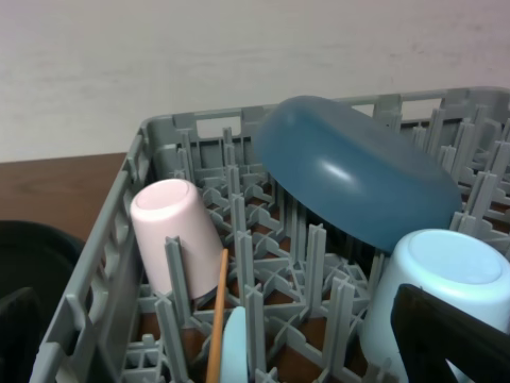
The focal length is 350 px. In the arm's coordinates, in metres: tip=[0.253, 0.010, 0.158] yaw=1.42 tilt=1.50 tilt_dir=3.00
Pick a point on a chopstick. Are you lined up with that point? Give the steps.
Chopstick: at (218, 315)
Where the gripper would land if it went straight down: below the image
Error right in the image ≈ -0.014 m
Error up in the image ≈ 0.110 m
Image right, in the arm's axes = (cos(yaw), sin(yaw)) = (cos(1.42), sin(1.42)) = (0.150, 0.989)
Image up, in the arm's axes = (-sin(yaw), cos(yaw)) = (-0.989, 0.150)
Move = error right · image right + error up · image up = -0.014 · (0.150, 0.989) + 0.110 · (-0.989, 0.150) = (-0.111, 0.003) m
Goal = tip + move = (0.253, 0.010) + (-0.111, 0.003) = (0.142, 0.013) m
Distance to move = √((-0.111)² + 0.003²) = 0.111 m
Lined up (within 0.02 m)? 0.111 ≥ 0.02, so no
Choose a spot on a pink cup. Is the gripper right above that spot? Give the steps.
Pink cup: at (169, 214)
Where the gripper would land if it went straight down: below the image
Error right in the image ≈ -0.043 m
Error up in the image ≈ 0.152 m
Image right, in the arm's axes = (cos(yaw), sin(yaw)) = (cos(1.42), sin(1.42)) = (0.150, 0.989)
Image up, in the arm's axes = (-sin(yaw), cos(yaw)) = (-0.989, 0.150)
Move = error right · image right + error up · image up = -0.043 · (0.150, 0.989) + 0.152 · (-0.989, 0.150) = (-0.157, -0.020) m
Goal = tip + move = (0.253, 0.010) + (-0.157, -0.020) = (0.096, -0.010) m
Distance to move = √((-0.157)² + (-0.020)²) = 0.158 m
Lined up (within 0.02 m)? 0.158 ≥ 0.02, so no
